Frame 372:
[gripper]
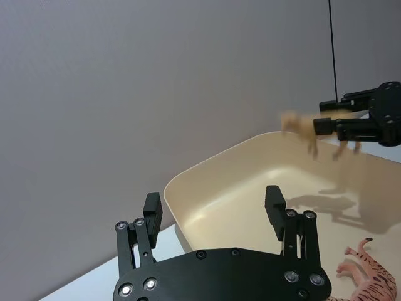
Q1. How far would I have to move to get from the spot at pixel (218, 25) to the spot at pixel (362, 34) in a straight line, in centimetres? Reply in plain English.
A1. The distance is about 36.0 cm.

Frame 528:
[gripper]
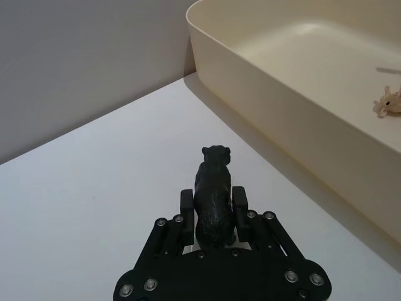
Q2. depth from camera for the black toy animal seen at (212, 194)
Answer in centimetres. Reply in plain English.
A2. Approximately 16.1 cm.

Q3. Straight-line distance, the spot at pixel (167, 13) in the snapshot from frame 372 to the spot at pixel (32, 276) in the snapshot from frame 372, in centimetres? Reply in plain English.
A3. It comes to 38.1 cm.

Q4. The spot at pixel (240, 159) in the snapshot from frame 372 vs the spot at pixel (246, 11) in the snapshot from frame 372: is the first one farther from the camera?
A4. yes

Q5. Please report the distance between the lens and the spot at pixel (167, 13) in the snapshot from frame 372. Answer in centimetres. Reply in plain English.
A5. It's roughly 30.4 cm from the lens.

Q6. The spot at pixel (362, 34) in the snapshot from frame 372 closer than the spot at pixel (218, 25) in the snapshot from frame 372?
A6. no

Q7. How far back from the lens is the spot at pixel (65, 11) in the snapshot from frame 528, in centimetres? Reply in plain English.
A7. Somewhere near 21.0 cm.

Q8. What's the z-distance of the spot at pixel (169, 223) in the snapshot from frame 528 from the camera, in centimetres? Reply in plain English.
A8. It's 14.9 cm away.

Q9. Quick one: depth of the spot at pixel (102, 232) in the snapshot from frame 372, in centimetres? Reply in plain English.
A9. Looks like 35.6 cm.

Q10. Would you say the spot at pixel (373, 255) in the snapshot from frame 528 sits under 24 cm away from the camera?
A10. yes

